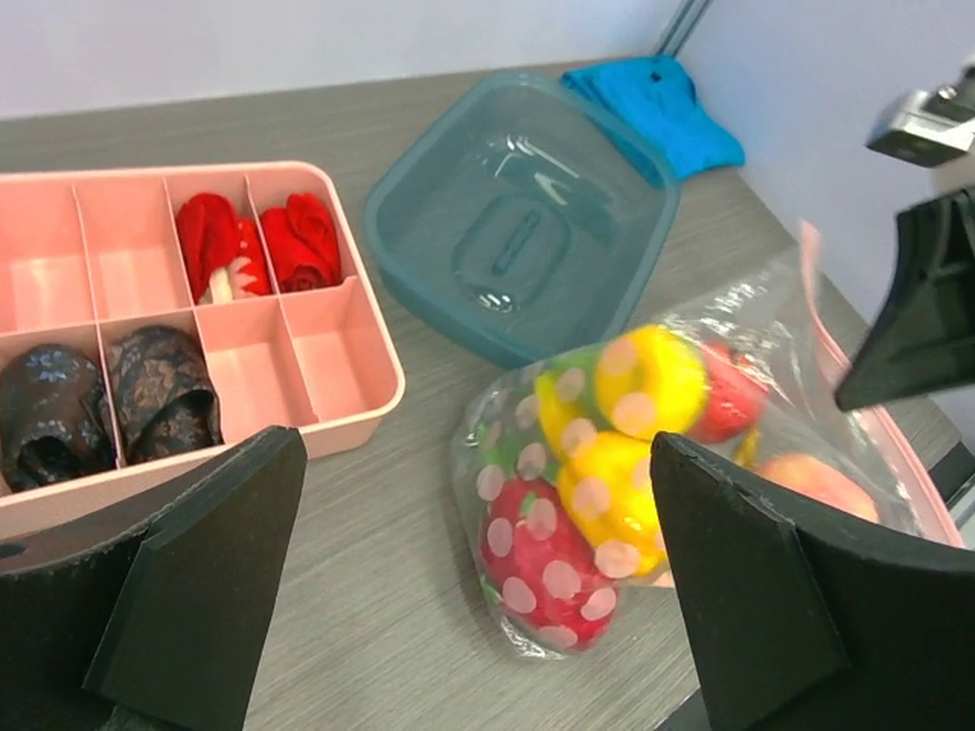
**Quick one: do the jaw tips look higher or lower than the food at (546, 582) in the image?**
In the image, the jaw tips appear higher than the food at (546, 582).

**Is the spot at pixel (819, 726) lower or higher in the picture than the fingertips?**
In the picture, the spot at pixel (819, 726) appears lower than the fingertips.

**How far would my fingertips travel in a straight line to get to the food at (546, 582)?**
Distance is 10.4 in.

